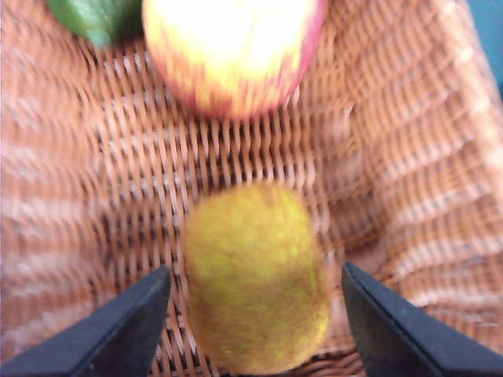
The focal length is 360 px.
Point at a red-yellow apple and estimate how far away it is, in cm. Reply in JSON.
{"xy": [232, 47], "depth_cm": 12.1}
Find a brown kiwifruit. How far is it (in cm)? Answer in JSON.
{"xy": [255, 275], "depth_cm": 11.9}
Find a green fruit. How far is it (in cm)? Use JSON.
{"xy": [103, 19], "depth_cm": 15.2}
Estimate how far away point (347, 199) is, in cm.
17.9
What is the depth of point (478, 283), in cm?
13.4
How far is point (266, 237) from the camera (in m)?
0.12
